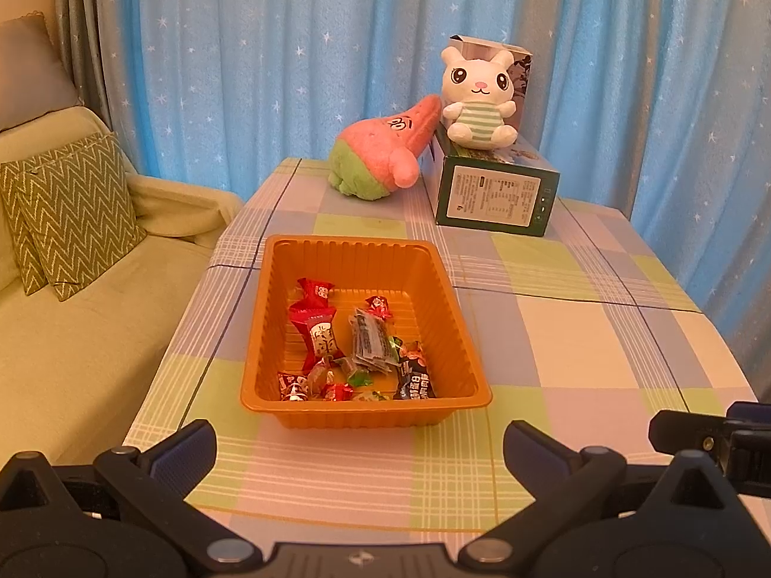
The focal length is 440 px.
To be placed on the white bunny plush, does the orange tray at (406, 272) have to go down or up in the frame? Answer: Up.
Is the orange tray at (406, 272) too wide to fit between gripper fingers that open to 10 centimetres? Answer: Yes.
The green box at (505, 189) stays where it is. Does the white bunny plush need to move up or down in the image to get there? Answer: Down.
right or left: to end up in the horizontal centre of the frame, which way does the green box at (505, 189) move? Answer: Left.
